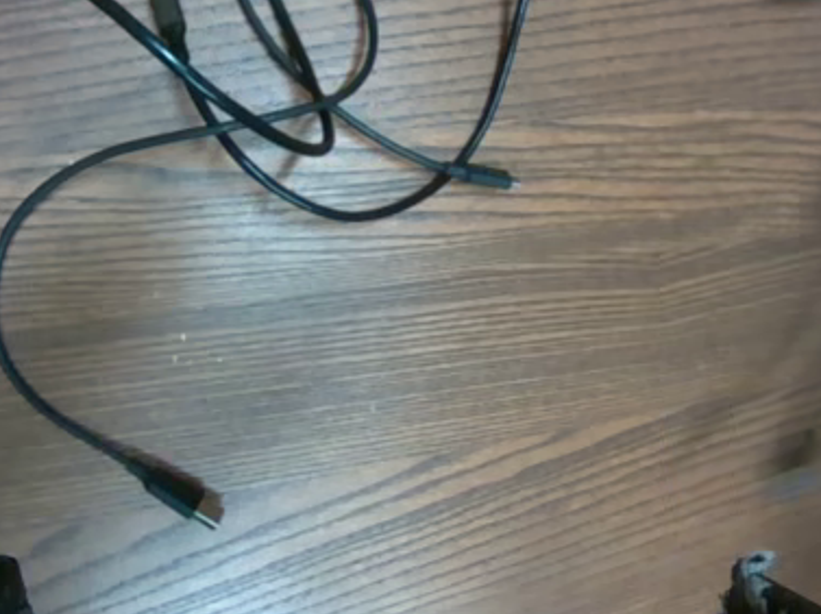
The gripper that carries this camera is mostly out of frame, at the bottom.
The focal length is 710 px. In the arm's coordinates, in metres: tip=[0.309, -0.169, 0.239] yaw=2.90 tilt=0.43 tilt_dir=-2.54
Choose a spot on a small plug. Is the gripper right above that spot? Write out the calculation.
Small plug: pixel (160, 11)
Where the gripper would land: (227, 350)
Gap right in the image ≈ -0.026 m
Gap up in the image ≈ 0.146 m
Image right, in the arm's axes = (cos(yaw), sin(yaw)) = (cos(2.90), sin(2.90)) = (-0.971, 0.239)
Image up, in the arm's axes = (-sin(yaw), cos(yaw)) = (-0.239, -0.971)
Move = gap right × image right + gap up × image up = -0.026 × (-0.971, 0.239) + 0.146 × (-0.239, -0.971) = (-0.010, -0.148) m
Target = tip + move = (0.309, -0.169) + (-0.010, -0.148) = (0.299, -0.317) m
Length of the move = √((-0.010)² + (-0.148)²) = 0.148 m
Lined up (within 0.02 m)? 0.148 ≥ 0.02, so no
